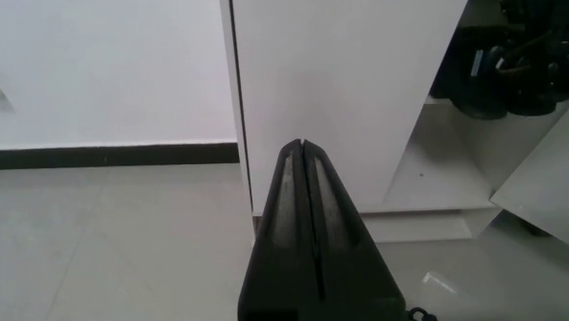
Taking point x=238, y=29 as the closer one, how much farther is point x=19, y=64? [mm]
222mm
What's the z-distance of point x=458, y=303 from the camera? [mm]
497mm
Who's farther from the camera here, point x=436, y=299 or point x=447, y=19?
point x=436, y=299
